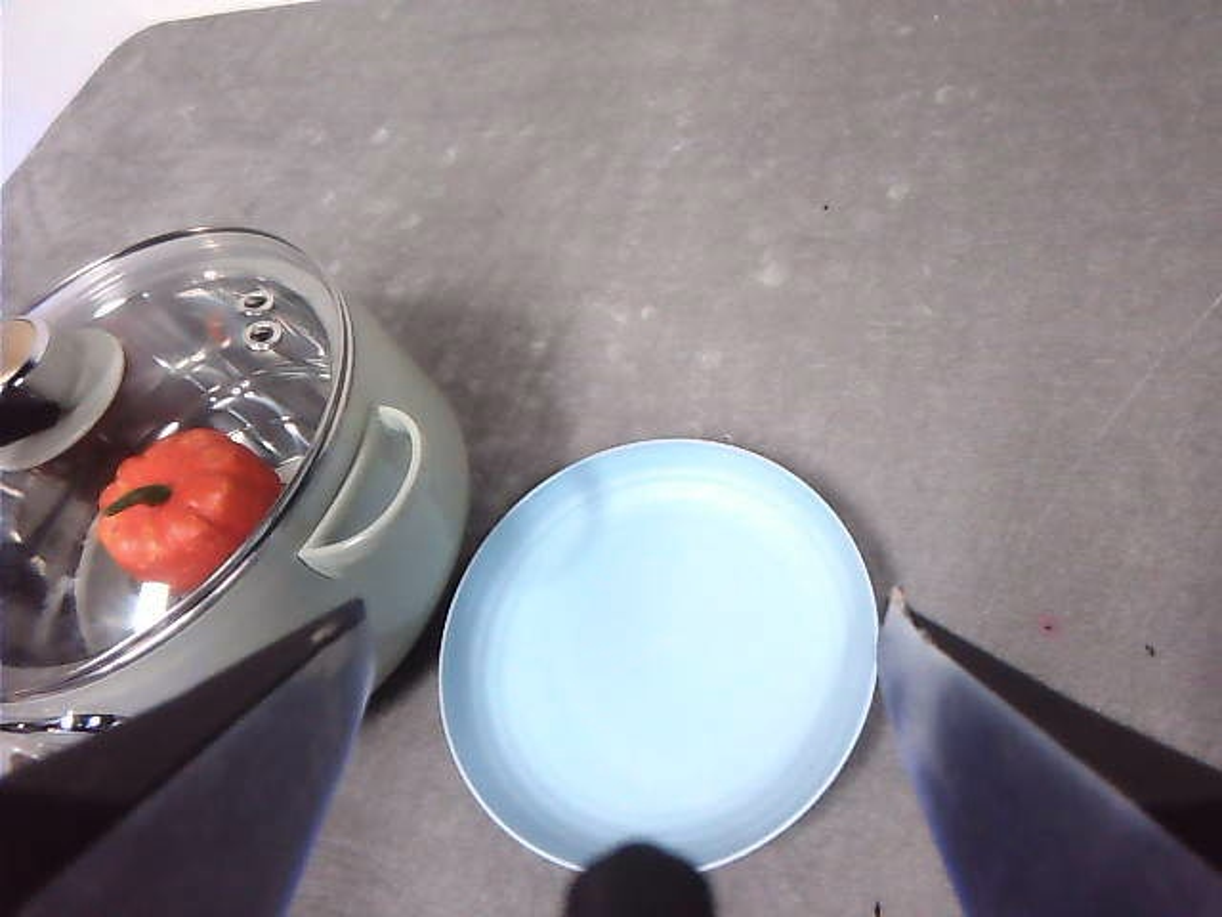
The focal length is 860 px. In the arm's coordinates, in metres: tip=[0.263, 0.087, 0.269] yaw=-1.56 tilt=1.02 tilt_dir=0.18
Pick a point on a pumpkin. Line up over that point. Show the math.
Pumpkin: at (188, 507)
Going straight down, the gripper lands at: (784, 901)
Error right in the picture ≈ -0.242 m
Error up in the picture ≈ 0.150 m
Picture right, in the arm's axes = (cos(yaw), sin(yaw)) = (cos(-1.56), sin(-1.56)) = (0.011, -1.000)
Picture up, in the arm's axes = (-sin(yaw), cos(yaw)) = (1.000, 0.011)
Move = error right · picture right + error up · picture up = -0.242 · (0.011, -1.000) + 0.150 · (1.000, 0.011) = (0.147, 0.244) m
New position = tip + move = (0.263, 0.087) + (0.147, 0.244) = (0.410, 0.331) m
Length of the move = √(0.147² + 0.244²) = 0.285 m
Lined up before moving (within 0.02 m)? 0.285 ≥ 0.02, so no
